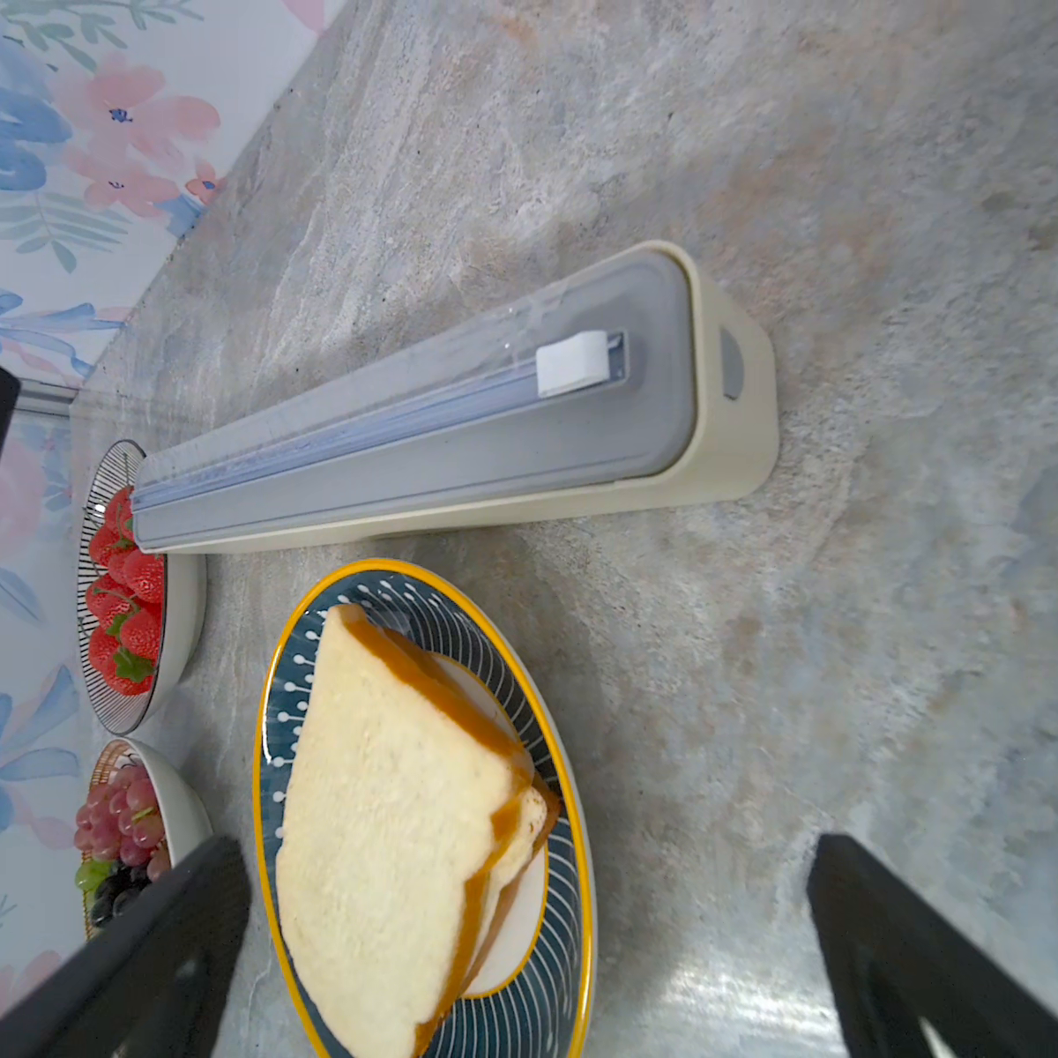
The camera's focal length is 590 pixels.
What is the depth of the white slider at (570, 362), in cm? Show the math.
Physical size ≈ 2.0 cm
Edge pixels: (536, 372), (610, 352)
Size in pixels = √((610 - 536)² + (372 - 352)²) = 77 px
Distance from the camera = focal length · physical size / size in pixels = 590 · 2.0 / 77 = 15.3 cm
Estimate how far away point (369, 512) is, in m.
0.209
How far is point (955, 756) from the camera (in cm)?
14.9
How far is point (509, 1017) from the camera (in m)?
0.211
